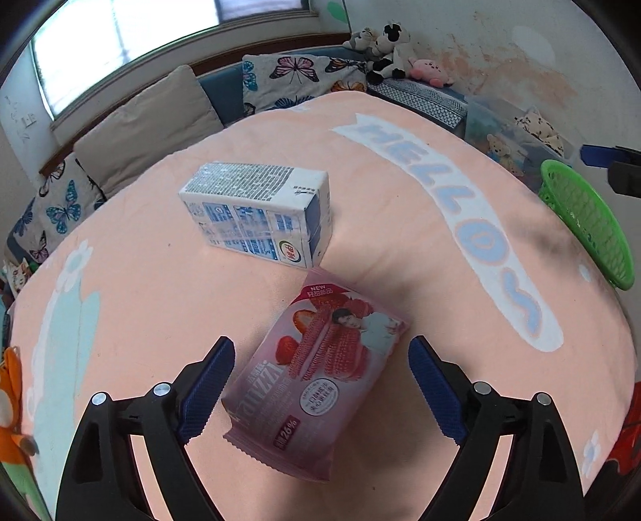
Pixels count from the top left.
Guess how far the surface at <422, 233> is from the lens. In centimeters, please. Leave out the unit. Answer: 19.8
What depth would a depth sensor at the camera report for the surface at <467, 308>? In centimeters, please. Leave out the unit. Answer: 15.7
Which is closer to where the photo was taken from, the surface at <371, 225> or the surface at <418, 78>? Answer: surface at <371, 225>
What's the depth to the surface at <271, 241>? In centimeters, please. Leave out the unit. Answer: 16.8
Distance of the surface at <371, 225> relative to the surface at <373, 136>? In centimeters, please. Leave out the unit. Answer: 17.8
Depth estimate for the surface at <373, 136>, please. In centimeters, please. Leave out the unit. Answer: 30.0
